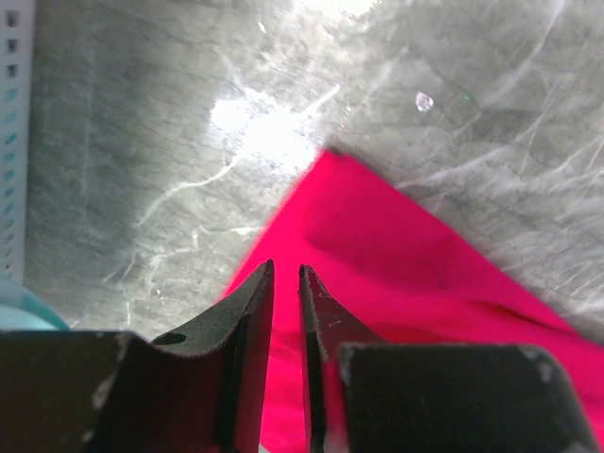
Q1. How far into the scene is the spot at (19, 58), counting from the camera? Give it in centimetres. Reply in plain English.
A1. The spot at (19, 58) has a depth from the camera of 15.4 cm.

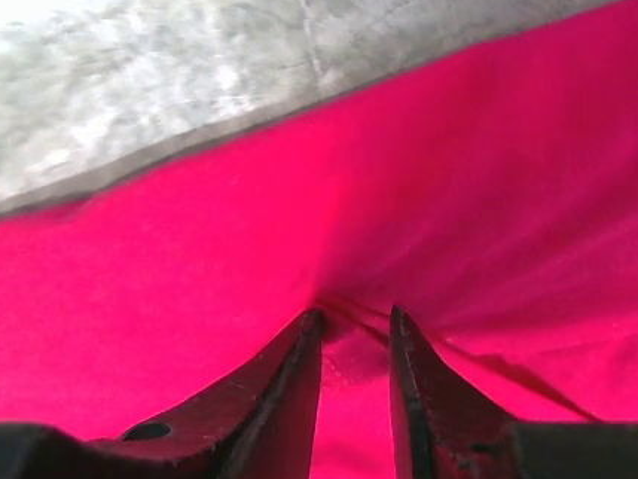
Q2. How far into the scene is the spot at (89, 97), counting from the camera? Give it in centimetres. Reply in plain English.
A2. The spot at (89, 97) has a depth from the camera of 12.9 cm.

